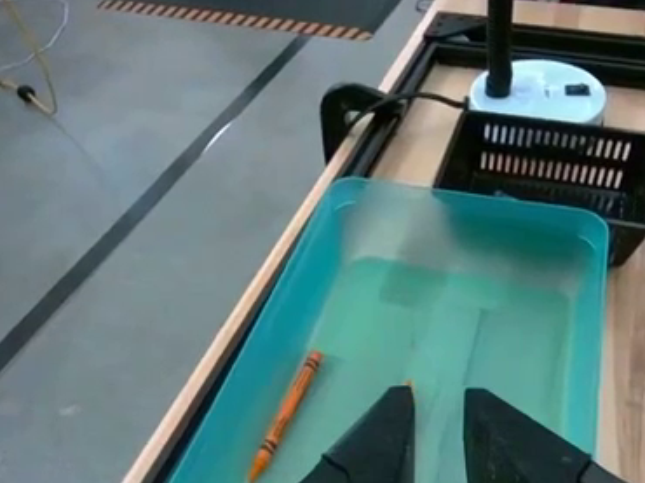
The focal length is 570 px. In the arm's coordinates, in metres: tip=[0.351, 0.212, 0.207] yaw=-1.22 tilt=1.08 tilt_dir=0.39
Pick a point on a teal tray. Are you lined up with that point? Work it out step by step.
Teal tray: pixel (558, 344)
Spot straight below the gripper: below the picture
Gap right in the picture ≈ 0.087 m
Gap up in the picture ≈ 0.176 m
Picture right, in the arm's axes = (cos(yaw), sin(yaw)) = (cos(-1.22), sin(-1.22)) = (0.344, -0.939)
Picture up, in the arm's axes = (-sin(yaw), cos(yaw)) = (0.939, 0.344)
Move = gap right × picture right + gap up × picture up = 0.087 × (0.344, -0.939) + 0.176 × (0.939, 0.344) = (0.195, -0.021) m
Target = tip + move = (0.351, 0.212) + (0.195, -0.021) = (0.546, 0.191) m
Distance to move = √(0.195² + (-0.021)²) = 0.196 m
Lined up (within 0.02 m)? 0.196 ≥ 0.02, so no
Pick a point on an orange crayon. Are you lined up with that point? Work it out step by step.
Orange crayon: pixel (283, 414)
Spot straight below the gripper: below the picture
Gap right in the picture ≈ -0.089 m
Gap up in the picture ≈ 0.124 m
Picture right, in the arm's axes = (cos(yaw), sin(yaw)) = (cos(-1.22), sin(-1.22)) = (0.344, -0.939)
Picture up, in the arm's axes = (-sin(yaw), cos(yaw)) = (0.939, 0.344)
Move = gap right × picture right + gap up × picture up = -0.089 × (0.344, -0.939) + 0.124 × (0.939, 0.344) = (0.086, 0.126) m
Target = tip + move = (0.351, 0.212) + (0.086, 0.126) = (0.437, 0.338) m
Distance to move = √(0.086² + 0.126²) = 0.153 m
Lined up (within 0.02 m)? 0.153 ≥ 0.02, so no
